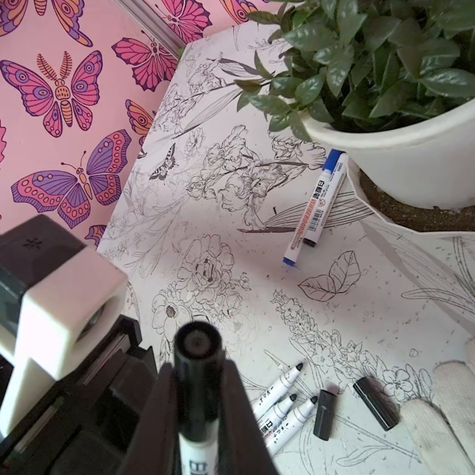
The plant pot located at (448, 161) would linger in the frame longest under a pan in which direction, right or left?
right
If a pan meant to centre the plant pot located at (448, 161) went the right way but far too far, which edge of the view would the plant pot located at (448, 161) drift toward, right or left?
left
